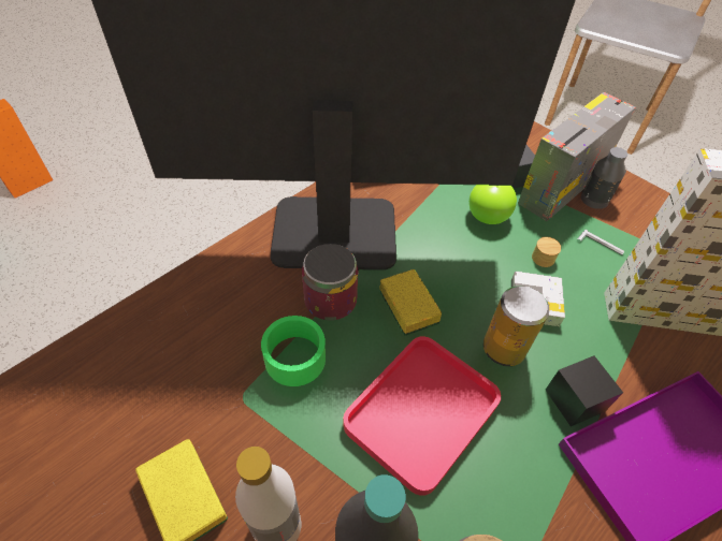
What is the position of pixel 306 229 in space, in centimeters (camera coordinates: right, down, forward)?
(-9.8, -7.5, 95.2)

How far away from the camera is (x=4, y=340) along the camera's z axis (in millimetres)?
1686

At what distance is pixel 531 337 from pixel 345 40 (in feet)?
1.532

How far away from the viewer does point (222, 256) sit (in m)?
0.920

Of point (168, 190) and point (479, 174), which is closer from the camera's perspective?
point (479, 174)

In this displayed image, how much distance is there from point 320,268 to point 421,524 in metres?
0.367

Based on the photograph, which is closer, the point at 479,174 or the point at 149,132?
the point at 149,132

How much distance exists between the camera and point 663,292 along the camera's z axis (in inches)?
31.10

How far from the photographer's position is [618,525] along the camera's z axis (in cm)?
66.2

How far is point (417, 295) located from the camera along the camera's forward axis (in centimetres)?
84.2

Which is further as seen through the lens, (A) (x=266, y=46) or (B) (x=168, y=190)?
(B) (x=168, y=190)

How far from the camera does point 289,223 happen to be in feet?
3.145

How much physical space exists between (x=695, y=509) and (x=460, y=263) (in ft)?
1.550

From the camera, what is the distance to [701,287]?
76.9 cm

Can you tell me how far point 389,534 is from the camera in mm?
428

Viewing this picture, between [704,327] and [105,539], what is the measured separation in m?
0.903

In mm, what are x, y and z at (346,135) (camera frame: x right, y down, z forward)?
(-21, -193, 755)
